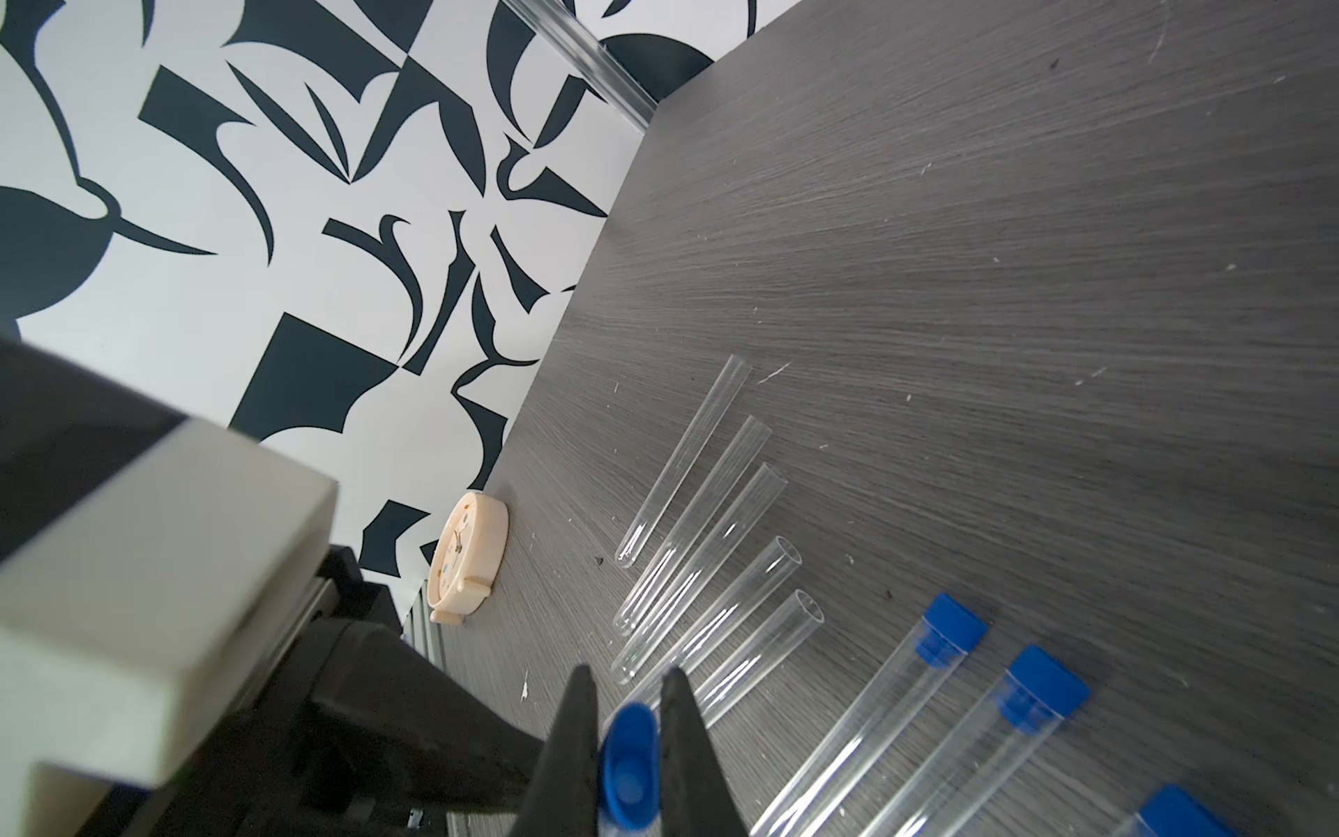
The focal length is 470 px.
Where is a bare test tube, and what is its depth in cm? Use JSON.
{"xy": [736, 370], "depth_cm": 30.8}
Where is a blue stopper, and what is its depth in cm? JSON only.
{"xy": [630, 751], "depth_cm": 6.9}
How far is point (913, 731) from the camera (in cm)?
16.1
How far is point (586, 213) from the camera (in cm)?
69.6
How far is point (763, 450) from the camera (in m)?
0.265
